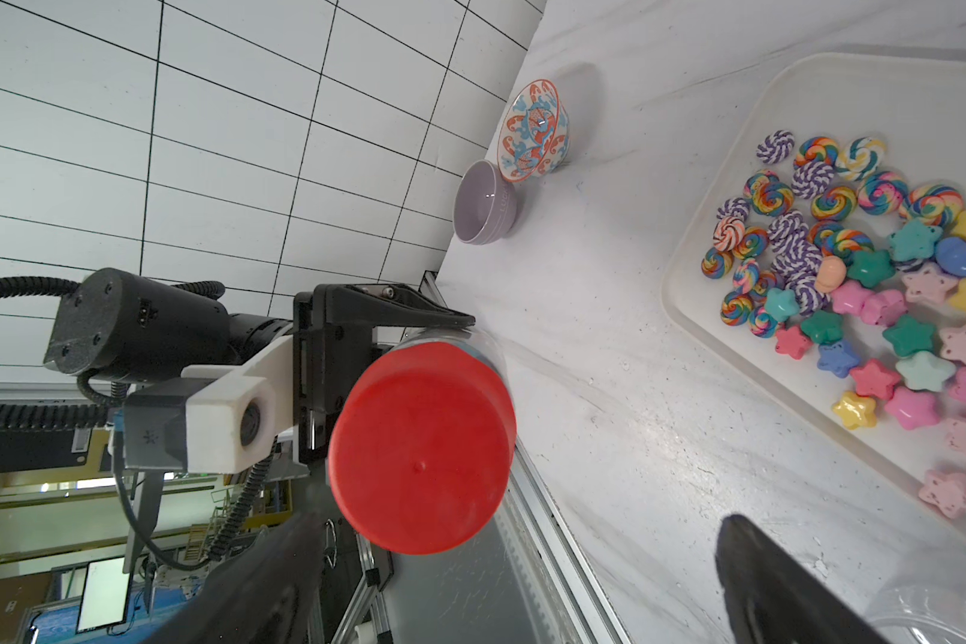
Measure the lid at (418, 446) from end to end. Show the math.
Real size ≈ 6.2 cm
Endpoints: (342, 411), (505, 486)
Apparent size = √((505 - 342)² + (486 - 411)²) = 179 px
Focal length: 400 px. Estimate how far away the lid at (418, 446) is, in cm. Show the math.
Distance from the camera = focal length × real size / apparent size = 400 × 6.2 / 179 = 13.9 cm
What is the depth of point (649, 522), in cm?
37.6
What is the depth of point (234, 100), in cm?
53.1
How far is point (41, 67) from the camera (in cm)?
44.1
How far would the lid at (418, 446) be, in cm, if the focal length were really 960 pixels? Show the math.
Distance from the camera = focal length × real size / apparent size = 960 × 6.2 / 179 = 33.3 cm
